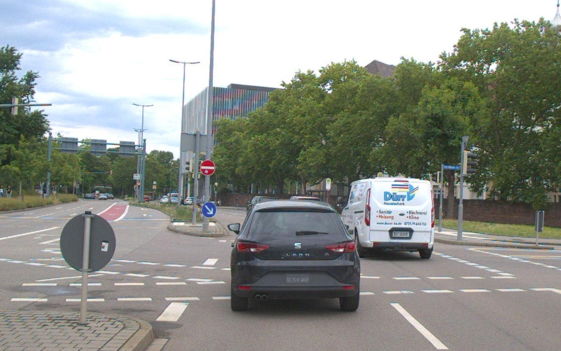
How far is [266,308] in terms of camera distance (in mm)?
8139

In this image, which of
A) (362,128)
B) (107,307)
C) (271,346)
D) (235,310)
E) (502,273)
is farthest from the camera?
(362,128)

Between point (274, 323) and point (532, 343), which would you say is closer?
point (532, 343)

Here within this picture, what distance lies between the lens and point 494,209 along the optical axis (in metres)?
67.8

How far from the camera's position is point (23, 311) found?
904 centimetres

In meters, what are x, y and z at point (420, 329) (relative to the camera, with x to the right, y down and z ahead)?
(1.69, 1.77, 8.13)

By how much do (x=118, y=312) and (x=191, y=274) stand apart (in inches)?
180

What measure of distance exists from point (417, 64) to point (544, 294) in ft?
204

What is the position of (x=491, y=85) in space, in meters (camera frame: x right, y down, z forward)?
(20.72, -8.43, 66.62)

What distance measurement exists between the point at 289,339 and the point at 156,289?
460cm

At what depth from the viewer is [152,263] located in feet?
52.0

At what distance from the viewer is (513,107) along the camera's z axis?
62008mm

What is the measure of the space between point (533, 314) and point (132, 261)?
9.91m

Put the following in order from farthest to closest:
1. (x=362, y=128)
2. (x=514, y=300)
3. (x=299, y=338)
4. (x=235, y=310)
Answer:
(x=362, y=128) > (x=514, y=300) > (x=235, y=310) > (x=299, y=338)

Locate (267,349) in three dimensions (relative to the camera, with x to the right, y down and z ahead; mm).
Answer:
(-133, 1721, 7068)

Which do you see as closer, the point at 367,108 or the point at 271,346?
the point at 271,346

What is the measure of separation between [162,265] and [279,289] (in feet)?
26.1

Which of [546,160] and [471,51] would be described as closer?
[546,160]

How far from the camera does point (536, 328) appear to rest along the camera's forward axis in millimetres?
8263

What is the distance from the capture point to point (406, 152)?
71.6 meters

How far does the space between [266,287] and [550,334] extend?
3390 millimetres

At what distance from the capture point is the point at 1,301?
9816 millimetres

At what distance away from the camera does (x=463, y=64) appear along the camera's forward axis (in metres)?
74.4
